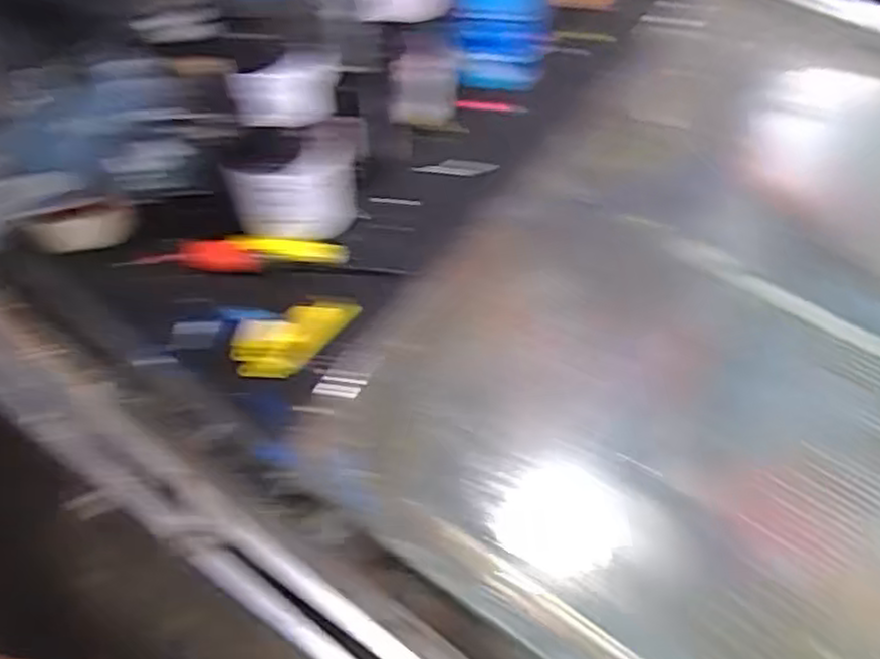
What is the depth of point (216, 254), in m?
0.898
